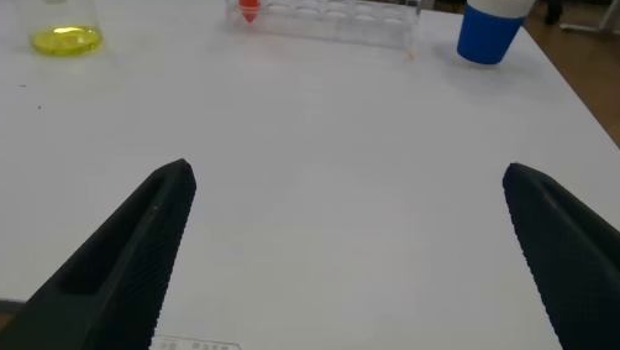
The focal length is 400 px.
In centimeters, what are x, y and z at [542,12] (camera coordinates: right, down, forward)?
(167.9, -116.4, 287.8)

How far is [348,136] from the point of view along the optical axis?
0.372 metres

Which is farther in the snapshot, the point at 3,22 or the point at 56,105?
the point at 3,22

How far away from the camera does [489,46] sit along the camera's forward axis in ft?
1.572

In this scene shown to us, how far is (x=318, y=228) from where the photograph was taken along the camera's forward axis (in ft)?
0.942

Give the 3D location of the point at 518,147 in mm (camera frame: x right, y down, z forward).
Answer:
(200, -26, 381)

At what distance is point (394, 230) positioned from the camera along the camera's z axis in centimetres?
29.1

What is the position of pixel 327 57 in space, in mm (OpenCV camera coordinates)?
(22, -141, 490)

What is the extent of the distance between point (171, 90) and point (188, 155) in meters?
0.105

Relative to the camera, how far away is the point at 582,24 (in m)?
2.778

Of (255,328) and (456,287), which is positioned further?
(456,287)

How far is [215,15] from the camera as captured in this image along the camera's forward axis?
0.553 m

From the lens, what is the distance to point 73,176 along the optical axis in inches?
12.07

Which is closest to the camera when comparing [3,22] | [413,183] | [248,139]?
[413,183]

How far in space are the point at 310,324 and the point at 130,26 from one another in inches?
17.62

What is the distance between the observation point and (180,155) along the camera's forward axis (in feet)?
1.099

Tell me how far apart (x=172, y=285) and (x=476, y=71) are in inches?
16.84

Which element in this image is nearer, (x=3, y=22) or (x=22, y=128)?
(x=22, y=128)

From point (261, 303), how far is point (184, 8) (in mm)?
471

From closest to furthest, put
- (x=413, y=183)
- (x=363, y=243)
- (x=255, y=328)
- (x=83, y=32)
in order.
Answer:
(x=255, y=328) → (x=363, y=243) → (x=413, y=183) → (x=83, y=32)

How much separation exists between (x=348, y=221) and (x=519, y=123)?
24.1 cm

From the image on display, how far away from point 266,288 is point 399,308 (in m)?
0.084

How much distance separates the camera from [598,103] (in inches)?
76.49
